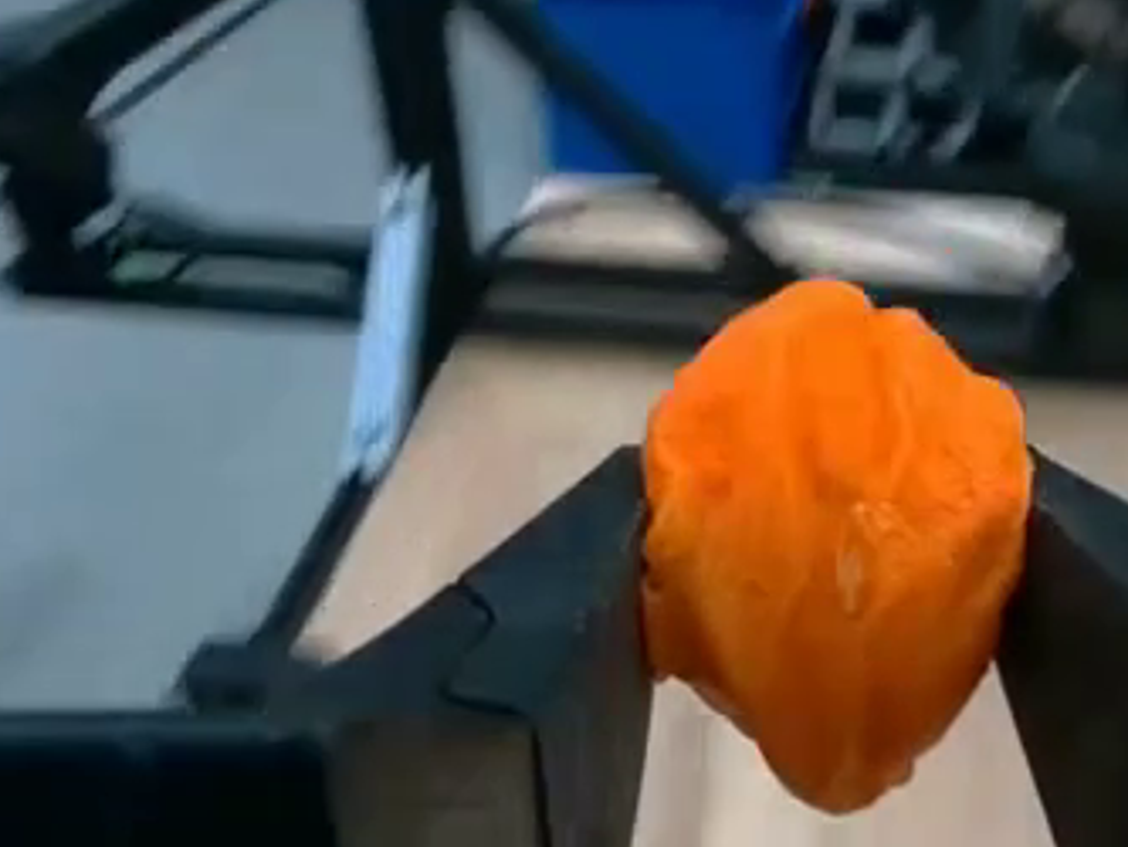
The small round orange toy fruit at x=841, y=462 measures 0.034 meters across.
The distance between the lens and the small round orange toy fruit at x=841, y=462 is 0.085 meters.
